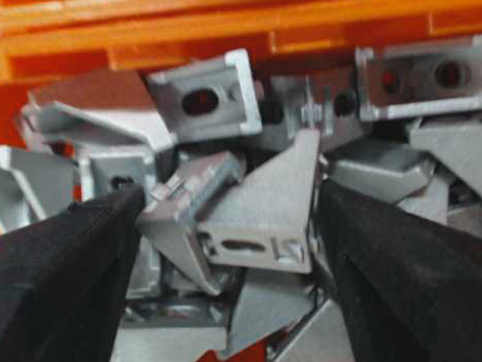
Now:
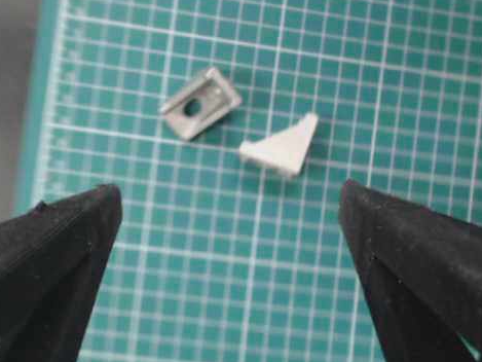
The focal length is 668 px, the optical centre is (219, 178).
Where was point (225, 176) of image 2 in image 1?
out of view
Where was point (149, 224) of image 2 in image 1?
out of view
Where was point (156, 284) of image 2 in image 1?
out of view
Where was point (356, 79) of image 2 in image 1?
out of view
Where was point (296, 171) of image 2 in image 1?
out of view
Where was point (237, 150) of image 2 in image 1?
out of view
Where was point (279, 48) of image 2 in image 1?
out of view
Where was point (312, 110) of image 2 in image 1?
out of view
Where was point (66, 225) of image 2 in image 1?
on the gripper
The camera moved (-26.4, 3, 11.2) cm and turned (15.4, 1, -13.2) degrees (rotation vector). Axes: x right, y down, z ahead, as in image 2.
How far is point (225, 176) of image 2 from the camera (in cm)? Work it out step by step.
Match in image 1: out of view, so can't triangulate
Depth ≈ 29.5 cm
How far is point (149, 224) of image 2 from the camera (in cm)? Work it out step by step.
Match in image 1: out of view, so can't triangulate
Depth ≈ 29.2 cm
